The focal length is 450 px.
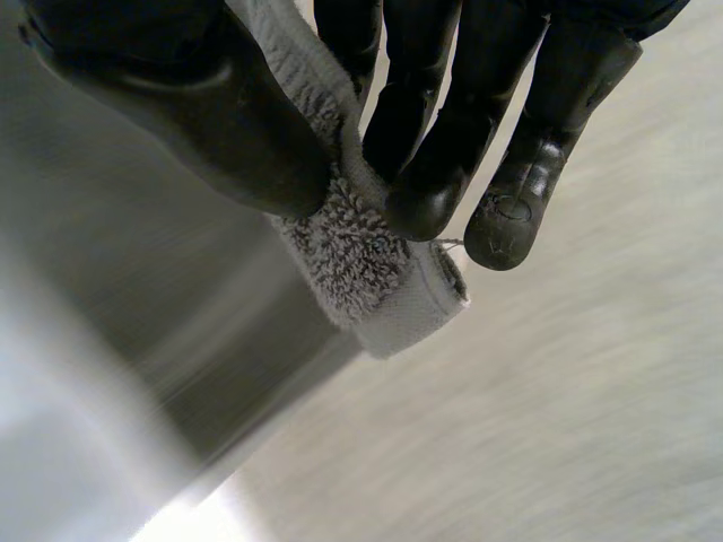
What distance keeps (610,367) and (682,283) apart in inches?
5.41

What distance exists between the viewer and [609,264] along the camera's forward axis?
22.31 inches

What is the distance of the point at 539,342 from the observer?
0.58 metres

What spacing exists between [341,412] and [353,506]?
131 millimetres

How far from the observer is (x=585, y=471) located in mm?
572

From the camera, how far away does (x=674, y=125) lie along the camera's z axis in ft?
1.82

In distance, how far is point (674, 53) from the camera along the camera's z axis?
55.3 cm

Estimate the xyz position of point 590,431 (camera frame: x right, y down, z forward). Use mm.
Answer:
(301, 213, 571)

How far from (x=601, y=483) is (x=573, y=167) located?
0.41 meters

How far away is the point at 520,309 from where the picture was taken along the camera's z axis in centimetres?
58.3

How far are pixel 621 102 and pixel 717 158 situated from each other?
0.13 m

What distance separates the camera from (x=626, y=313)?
564 millimetres

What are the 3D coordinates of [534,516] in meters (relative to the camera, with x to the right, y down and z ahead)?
(0.233, 0.328, 0.580)

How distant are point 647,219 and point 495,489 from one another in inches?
15.82

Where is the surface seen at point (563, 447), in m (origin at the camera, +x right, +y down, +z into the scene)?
(0.268, 0.235, 0.575)

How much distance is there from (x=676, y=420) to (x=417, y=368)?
330 millimetres

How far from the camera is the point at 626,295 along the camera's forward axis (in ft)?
1.85

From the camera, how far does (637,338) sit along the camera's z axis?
563 mm
